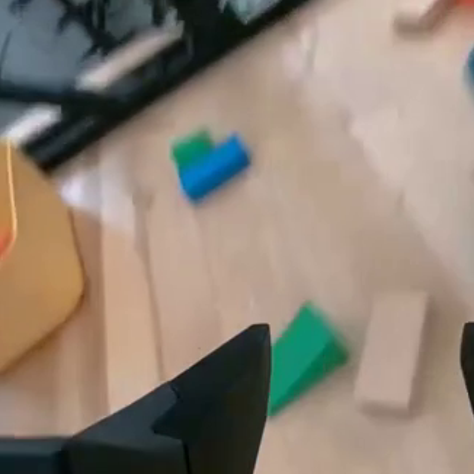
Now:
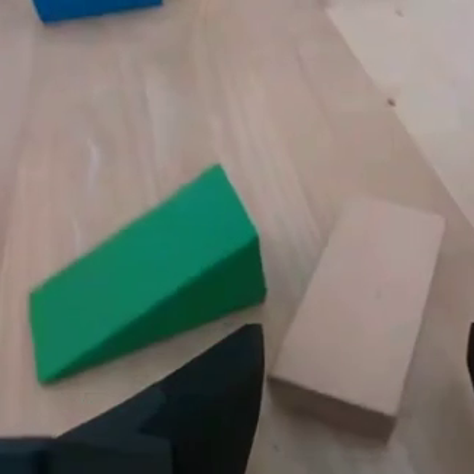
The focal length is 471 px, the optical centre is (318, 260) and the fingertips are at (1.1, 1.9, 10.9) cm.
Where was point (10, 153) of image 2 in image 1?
[210, 299]
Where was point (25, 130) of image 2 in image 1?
[212, 282]
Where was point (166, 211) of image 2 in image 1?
[292, 331]
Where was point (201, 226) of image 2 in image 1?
[308, 336]
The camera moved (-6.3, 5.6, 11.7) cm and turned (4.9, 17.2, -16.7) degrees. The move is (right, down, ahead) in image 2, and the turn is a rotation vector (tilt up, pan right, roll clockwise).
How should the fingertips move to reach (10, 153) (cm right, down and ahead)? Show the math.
Same point in image 1: (210, 299)
Lens distortion: small
With the camera's turn undone = (210, 299) rotated by (-4.9, -17.2, 16.7) degrees = (31, 287)
Disparity in y = 287 − 153 = 134 px
Pixels from centre = 287 − 260 = 27 px
Depth = (focal length × move down − pixels from centre × move ahead) / disparity = (471 × 5.6 − 27 × 11.7) / 134 = (2637.6 − 315.9) / 134 = 2321.7 / 134 = 17.3 cm
Right of the camera = (x − centre x) × depth / focal length = (10 − 318) × 17.3 / 471 = -11.3 cm
Down from the camera = (y − centre y) × depth / focal length = (153 − 260) × 17.3 / 471 = -3.9 cm
From the fingertips = (right, down, depth) − fingertips = (-11.3, -3.9, 17.3) − (1.1, 1.9, 10.9) = (-12.4, -5.8, 6.4) cm
Is that point where the fingertips would close? no
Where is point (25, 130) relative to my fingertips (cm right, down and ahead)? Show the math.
Same point in image 1: (212, 282)
Lens distortion: small
With the camera's turn undone = (212, 282) rotated by (-4.9, -17.2, 16.7) degrees = (40, 270)
Disparity in y = 270 − 130 = 140 px
Pixels from centre = 270 − 260 = 10 px
Depth = (focal length × move down − pixels from centre × move ahead) / disparity = (471 × 5.6 − 10 × 11.7) / 140 = (2637.6 − 117) / 140 = 2520.6 / 140 = 18.0 cm
Right of the camera = (x − centre x) × depth / focal length = (25 − 318) × 18.0 / 471 = -11.2 cm
Down from the camera = (y − centre y) × depth / focal length = (130 − 260) × 18.0 / 471 = -5.0 cm
From the fingertips = (right, down, depth) − fingertips = (-11.2, -5.0, 18.0) − (1.1, 1.9, 10.9) = (-12.3, -6.9, 7.1) cm
Is that point where the fingertips would close? no
